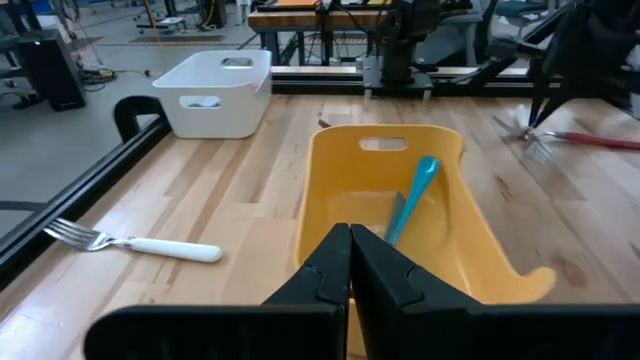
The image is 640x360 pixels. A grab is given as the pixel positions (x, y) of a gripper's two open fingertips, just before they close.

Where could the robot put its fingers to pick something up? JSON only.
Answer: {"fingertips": [[159, 264], [178, 237]]}

